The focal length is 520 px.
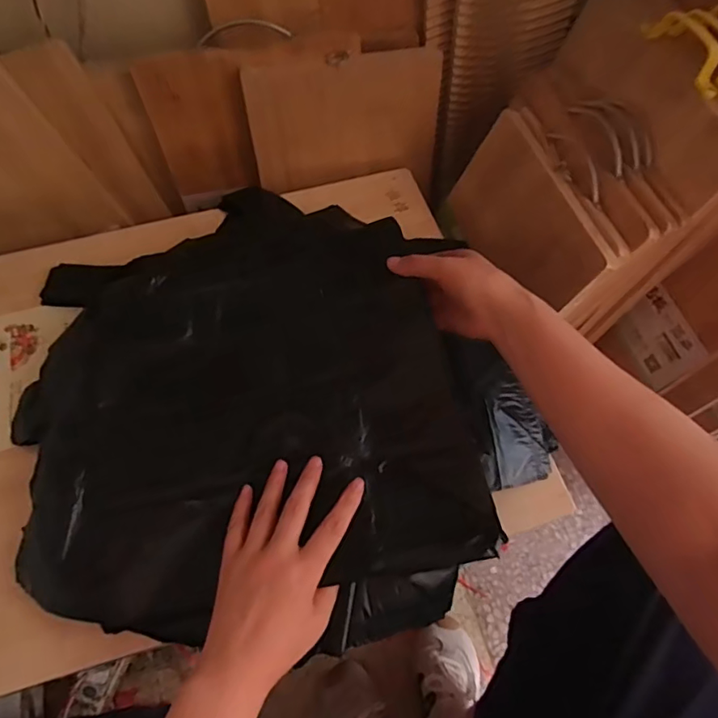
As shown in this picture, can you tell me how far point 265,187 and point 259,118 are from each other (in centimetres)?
9.7

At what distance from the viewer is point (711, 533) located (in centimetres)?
29.4

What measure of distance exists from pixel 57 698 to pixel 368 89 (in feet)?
3.123

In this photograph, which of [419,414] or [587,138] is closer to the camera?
[419,414]

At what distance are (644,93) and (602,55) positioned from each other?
0.079 metres

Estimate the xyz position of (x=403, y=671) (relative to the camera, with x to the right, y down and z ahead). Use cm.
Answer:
(6.5, 46.7, 78.0)

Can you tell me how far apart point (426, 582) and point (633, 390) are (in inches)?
9.29

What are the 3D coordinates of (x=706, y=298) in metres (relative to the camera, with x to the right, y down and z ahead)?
(0.434, -0.075, 0.653)

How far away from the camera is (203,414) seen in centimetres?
48.9

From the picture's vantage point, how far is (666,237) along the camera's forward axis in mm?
516

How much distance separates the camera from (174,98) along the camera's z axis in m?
0.642

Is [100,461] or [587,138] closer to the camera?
[100,461]

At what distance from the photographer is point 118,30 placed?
25.78 inches

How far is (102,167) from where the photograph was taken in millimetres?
700

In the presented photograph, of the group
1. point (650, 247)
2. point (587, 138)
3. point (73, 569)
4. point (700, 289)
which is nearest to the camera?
point (73, 569)

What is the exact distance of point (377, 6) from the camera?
2.140ft

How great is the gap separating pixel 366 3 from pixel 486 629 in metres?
0.887

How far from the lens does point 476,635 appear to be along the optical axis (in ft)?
2.621

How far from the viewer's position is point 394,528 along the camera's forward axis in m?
0.431

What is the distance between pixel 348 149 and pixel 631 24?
1.168 feet

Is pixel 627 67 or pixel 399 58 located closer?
pixel 627 67

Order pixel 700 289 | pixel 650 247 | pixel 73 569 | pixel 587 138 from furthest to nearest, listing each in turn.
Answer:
pixel 700 289 > pixel 587 138 > pixel 650 247 > pixel 73 569

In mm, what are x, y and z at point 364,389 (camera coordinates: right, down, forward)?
(5, 29, 491)
